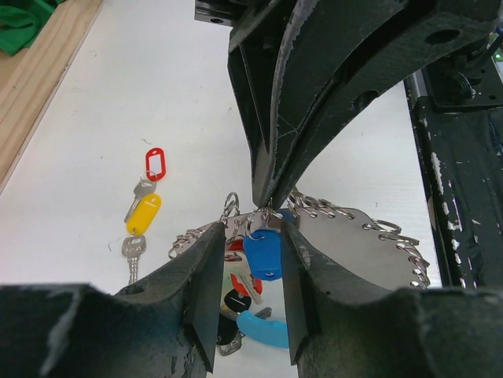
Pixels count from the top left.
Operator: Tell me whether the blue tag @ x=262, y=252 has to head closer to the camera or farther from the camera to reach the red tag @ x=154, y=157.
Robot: Farther.
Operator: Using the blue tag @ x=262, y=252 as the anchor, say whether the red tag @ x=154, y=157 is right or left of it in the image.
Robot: Left.
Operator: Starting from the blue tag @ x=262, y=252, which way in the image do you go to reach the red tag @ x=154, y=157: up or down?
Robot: Up.
